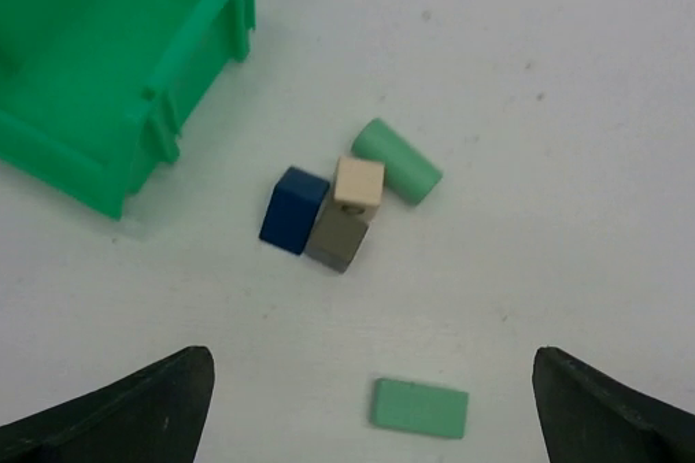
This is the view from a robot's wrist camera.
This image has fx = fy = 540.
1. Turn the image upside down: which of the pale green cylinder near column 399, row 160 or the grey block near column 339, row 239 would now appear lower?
the pale green cylinder
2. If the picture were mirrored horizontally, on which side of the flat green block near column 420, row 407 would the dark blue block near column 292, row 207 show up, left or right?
right
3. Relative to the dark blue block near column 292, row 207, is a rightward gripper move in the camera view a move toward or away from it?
away from
